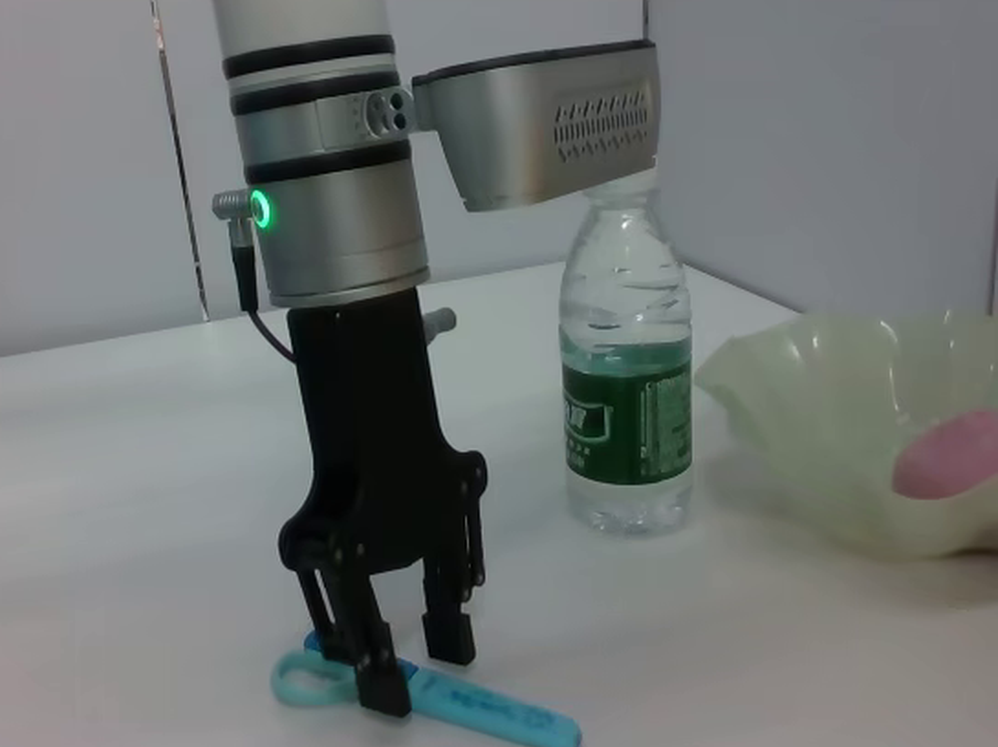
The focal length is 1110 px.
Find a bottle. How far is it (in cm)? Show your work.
Location: (625, 328)
Edges: (563, 353), (691, 353)
Apparent size = 691 − 563 = 128 px
Actual size ≈ 5.7 cm
Depth = focal length × actual size / apparent size = 1110 × 5.7 / 128 = 49.4 cm
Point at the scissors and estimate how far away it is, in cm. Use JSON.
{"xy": [442, 698], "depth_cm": 40.9}
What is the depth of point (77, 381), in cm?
79.0
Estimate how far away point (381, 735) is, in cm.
40.4
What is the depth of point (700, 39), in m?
0.89
